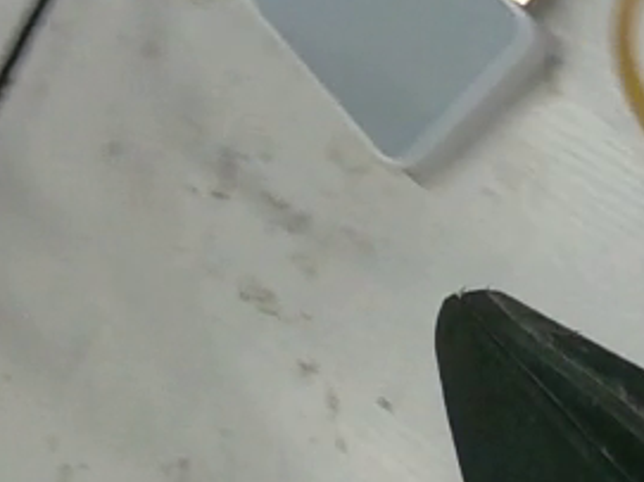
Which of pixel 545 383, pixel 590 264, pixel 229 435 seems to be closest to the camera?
pixel 545 383

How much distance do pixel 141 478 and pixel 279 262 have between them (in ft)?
0.353

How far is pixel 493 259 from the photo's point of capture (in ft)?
1.208

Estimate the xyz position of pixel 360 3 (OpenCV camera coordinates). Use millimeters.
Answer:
(13, -87, 377)

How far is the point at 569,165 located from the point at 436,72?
0.177 feet

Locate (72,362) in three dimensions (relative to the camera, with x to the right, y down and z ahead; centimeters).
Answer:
(-11.0, 5.3, 44.8)

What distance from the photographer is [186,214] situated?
0.430 meters

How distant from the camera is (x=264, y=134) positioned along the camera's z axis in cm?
41.7

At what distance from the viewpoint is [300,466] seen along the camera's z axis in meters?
0.392

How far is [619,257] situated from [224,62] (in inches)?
6.97

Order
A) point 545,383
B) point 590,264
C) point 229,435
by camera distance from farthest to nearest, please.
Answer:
point 229,435 → point 590,264 → point 545,383

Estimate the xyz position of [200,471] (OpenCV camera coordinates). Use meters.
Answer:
(-0.049, 0.091, 0.412)

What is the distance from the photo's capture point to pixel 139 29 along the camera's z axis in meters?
0.454

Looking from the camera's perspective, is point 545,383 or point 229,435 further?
point 229,435

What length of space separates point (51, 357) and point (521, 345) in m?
0.364

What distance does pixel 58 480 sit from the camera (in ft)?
1.456

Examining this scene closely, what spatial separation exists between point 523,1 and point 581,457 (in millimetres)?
282

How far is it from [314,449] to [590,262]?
120 millimetres

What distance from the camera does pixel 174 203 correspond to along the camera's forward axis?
0.434 metres

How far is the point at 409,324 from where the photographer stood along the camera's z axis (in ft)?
1.245

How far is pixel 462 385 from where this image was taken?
145mm
